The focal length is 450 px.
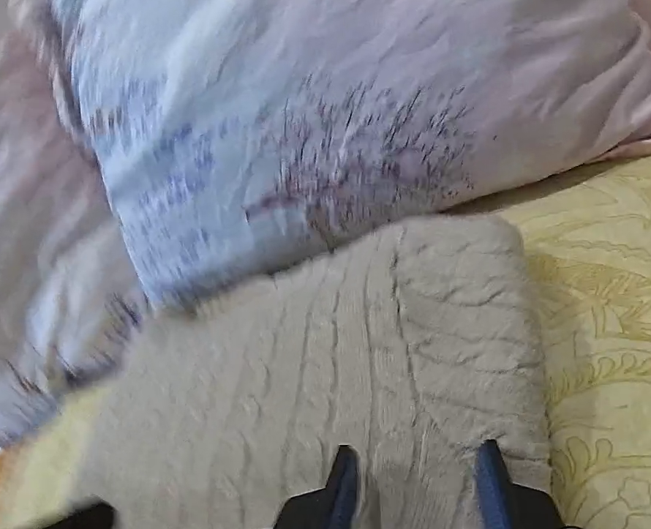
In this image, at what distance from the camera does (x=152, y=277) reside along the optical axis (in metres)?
0.327

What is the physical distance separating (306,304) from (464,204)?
11.8cm

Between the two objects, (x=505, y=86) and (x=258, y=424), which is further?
(x=505, y=86)

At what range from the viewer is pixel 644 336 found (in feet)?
0.445

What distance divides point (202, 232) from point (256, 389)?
14.2 cm

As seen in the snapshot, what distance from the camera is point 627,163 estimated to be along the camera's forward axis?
0.207 metres

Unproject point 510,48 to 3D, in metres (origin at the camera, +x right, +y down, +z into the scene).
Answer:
(0.083, -0.110, 0.189)

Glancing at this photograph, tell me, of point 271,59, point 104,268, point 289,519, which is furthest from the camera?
point 104,268

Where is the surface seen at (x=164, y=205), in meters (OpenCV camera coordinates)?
(-0.112, -0.043, 0.296)

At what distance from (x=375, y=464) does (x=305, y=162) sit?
16.9cm

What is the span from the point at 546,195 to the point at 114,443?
10.81 inches

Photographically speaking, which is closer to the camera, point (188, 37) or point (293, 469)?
point (293, 469)

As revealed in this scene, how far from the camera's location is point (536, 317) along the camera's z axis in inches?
5.44

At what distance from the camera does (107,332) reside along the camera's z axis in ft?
1.260

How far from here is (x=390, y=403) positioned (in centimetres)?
13.8

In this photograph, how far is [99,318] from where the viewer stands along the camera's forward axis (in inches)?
14.80

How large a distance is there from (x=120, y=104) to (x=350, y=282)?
0.229 meters

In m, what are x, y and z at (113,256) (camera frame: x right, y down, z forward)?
(-0.191, -0.014, 0.373)

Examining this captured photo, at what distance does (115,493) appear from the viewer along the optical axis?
0.614ft

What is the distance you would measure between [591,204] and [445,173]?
0.078m

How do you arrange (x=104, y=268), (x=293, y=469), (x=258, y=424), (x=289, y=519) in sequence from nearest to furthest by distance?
(x=289, y=519), (x=293, y=469), (x=258, y=424), (x=104, y=268)

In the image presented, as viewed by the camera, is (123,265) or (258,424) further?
(123,265)

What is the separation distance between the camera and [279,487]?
138mm
